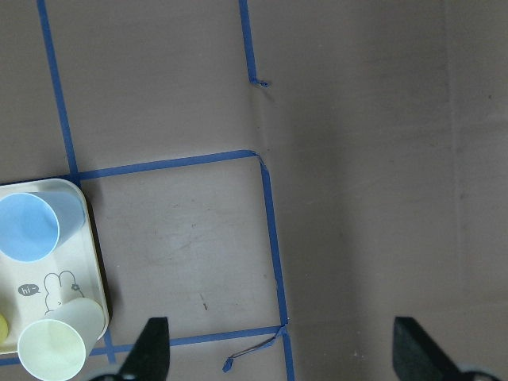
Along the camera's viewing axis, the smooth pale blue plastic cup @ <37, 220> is 458 mm out.
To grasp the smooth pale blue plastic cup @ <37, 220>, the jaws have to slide left.
